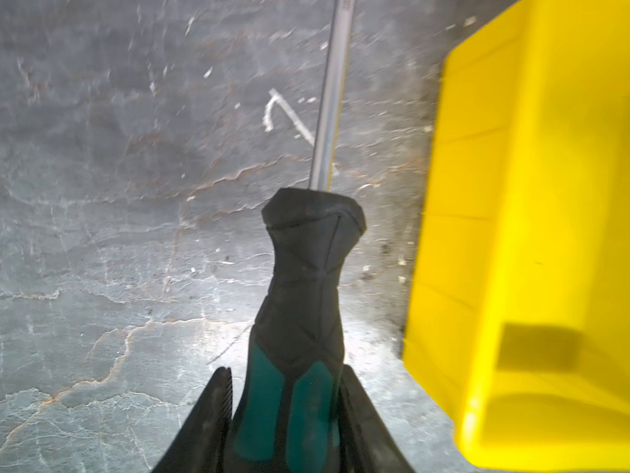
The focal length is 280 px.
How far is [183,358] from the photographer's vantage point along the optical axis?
0.189 metres

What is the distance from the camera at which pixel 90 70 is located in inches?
6.21

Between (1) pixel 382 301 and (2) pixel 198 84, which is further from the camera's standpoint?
(1) pixel 382 301

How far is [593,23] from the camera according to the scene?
0.625ft

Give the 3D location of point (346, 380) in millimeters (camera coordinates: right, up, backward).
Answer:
(8, -36, -78)

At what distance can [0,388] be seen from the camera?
162 millimetres

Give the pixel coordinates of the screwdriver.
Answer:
(300, 291)

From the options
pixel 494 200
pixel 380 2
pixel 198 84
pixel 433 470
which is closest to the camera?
pixel 494 200

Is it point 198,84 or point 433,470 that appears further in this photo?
point 433,470

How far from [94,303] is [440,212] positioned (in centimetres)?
23.7

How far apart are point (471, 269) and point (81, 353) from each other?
0.805 ft

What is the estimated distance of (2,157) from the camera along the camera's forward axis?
15.0 cm

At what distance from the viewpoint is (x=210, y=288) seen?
189mm

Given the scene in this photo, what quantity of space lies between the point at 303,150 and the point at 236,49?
0.246ft

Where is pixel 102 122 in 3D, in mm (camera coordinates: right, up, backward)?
(-134, 67, -162)

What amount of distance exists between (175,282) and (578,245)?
0.318 meters

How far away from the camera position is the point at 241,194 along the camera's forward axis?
0.188m

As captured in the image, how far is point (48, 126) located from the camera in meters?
0.155
